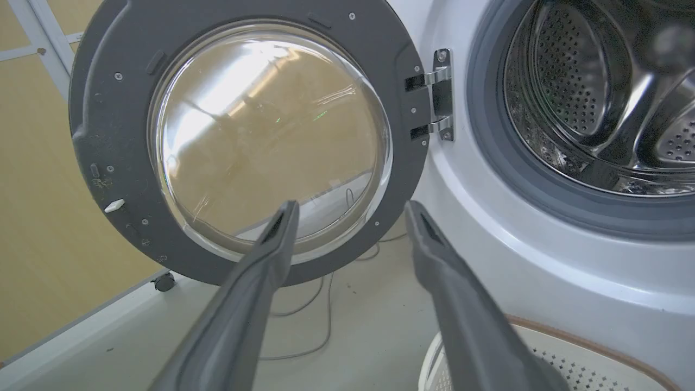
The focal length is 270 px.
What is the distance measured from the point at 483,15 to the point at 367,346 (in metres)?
0.65

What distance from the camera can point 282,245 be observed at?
0.09 m

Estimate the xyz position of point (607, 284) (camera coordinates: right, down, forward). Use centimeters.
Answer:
(34.2, 11.9, 33.3)

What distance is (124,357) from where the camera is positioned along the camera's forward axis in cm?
69.0

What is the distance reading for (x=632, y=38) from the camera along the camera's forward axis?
0.46 meters

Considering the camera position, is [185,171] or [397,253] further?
[397,253]

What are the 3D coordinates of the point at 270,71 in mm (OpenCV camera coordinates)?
(-88, -141, 303)

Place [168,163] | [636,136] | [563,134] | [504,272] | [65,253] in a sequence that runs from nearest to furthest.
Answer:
[168,163] < [504,272] < [636,136] < [563,134] < [65,253]

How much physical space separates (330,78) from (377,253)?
643mm

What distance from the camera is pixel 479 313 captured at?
0.06 metres

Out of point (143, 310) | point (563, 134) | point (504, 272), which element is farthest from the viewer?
point (143, 310)

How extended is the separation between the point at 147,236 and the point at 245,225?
133mm

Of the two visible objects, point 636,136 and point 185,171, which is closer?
point 185,171

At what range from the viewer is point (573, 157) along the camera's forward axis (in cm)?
59.9

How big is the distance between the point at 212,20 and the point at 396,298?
678 millimetres

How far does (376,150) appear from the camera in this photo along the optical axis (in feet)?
1.18

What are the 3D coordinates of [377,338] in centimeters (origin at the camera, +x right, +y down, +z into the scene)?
(7.0, 33.2, 61.0)

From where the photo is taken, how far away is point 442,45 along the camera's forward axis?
0.39m

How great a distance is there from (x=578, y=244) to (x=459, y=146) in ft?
0.70

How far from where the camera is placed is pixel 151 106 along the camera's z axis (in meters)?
0.29

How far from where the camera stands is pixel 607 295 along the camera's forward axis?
0.33 m

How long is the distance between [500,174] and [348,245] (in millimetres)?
263

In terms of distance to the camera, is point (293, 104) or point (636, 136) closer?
point (293, 104)
